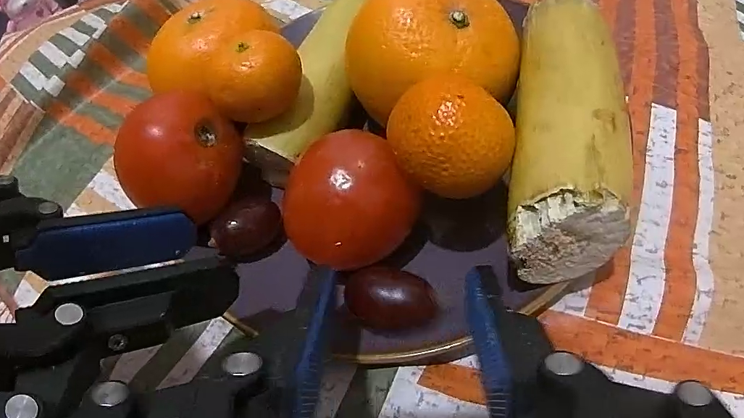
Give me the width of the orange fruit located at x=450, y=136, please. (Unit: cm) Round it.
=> 4 cm
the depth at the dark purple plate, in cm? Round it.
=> 15 cm
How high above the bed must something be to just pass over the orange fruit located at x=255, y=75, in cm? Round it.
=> 5 cm
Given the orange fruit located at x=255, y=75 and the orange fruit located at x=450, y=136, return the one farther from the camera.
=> The orange fruit located at x=255, y=75
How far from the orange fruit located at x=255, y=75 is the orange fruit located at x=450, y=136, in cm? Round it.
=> 7 cm
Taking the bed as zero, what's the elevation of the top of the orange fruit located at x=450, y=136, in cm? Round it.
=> 5 cm
